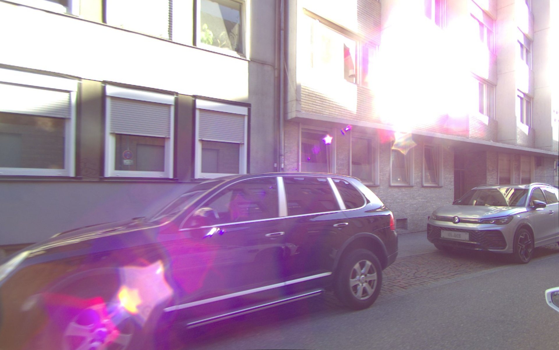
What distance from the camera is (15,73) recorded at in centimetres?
453

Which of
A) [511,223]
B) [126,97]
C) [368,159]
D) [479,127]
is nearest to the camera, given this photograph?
[126,97]

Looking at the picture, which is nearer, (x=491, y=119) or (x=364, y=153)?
(x=364, y=153)

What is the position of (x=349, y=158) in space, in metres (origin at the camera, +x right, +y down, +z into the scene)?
(1.95, -0.51, 8.22)

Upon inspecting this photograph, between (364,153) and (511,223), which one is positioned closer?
(511,223)

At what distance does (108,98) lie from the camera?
5.18 metres

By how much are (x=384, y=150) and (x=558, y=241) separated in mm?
4809

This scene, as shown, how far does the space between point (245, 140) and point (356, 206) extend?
3434mm

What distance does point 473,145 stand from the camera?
1165cm

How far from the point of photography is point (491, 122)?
1233 centimetres

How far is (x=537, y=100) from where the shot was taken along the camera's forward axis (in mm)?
14118

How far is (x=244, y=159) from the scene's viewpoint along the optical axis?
649 centimetres

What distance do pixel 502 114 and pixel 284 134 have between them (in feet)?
35.0

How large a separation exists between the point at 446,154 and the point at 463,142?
2.26ft

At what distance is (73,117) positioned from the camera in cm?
488

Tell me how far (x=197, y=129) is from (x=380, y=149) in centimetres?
571

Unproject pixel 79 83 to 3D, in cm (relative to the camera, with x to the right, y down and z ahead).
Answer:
(-348, -155, 494)

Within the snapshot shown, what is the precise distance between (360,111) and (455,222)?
3.82 m

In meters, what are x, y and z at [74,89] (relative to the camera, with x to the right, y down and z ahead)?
(-3.53, -1.43, 4.87)

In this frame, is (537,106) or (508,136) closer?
(508,136)

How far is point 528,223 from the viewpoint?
20.1 ft

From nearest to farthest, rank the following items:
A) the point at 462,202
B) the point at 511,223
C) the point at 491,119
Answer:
the point at 511,223, the point at 462,202, the point at 491,119

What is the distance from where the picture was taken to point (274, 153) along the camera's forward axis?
6781mm
